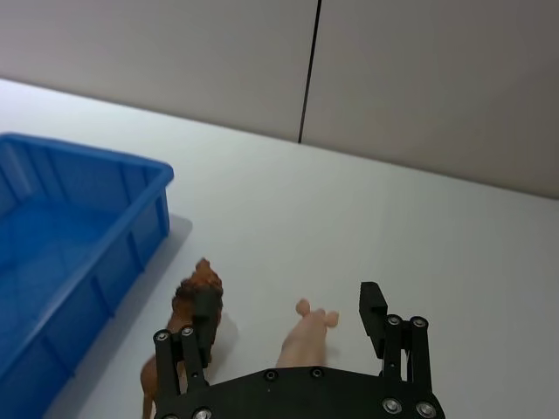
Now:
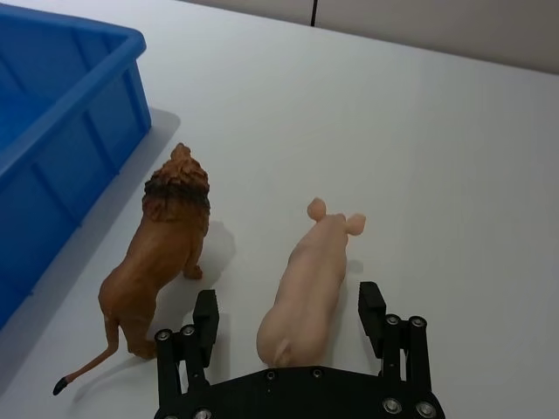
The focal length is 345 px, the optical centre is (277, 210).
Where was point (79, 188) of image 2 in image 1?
[116, 286]
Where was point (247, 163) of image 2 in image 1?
[247, 263]
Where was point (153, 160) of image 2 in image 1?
[171, 258]
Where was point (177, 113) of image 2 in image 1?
[190, 218]
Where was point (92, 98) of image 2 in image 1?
[135, 220]
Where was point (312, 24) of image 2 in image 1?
[299, 141]
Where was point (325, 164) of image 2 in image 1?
[309, 264]
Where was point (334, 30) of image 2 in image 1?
[318, 146]
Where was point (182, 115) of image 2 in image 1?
[195, 220]
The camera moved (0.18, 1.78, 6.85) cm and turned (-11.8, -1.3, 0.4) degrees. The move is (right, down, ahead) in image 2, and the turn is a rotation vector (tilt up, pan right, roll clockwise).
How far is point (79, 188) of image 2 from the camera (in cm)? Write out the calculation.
Match in image 1: (116, 286)
Lens distortion: small
Without the rotation = (116, 286) rotated by (11.8, 1.3, -0.4) degrees = (129, 214)
Parallax in x = 129 − 79 = 50 px
Pixels from centre = 129 − 277 = -148 px
Depth = (focal length × move right − pixels from centre × move ahead) / parallax = (345 × 0.18 − (-148) × 6.85) / 50 = (62.1 − (-1013.8)) / 50 = 1075.9 / 50 = 21.5 cm
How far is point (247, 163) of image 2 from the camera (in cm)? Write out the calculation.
Match in image 1: (247, 263)
Lens distortion: small
Without the rotation = (247, 263) rotated by (11.8, 1.3, -0.4) degrees = (255, 192)
Parallax in y = 192 − 163 = 29 px
Pixels from centre = 192 − 210 = -18 px
Depth = (focal length × move down − pixels from centre × move ahead) / parallax = (345 × 1.78 − (-18) × 6.85) / 29 = (614.1 − (-123.3)) / 29 = 737.4 / 29 = 25.4 cm
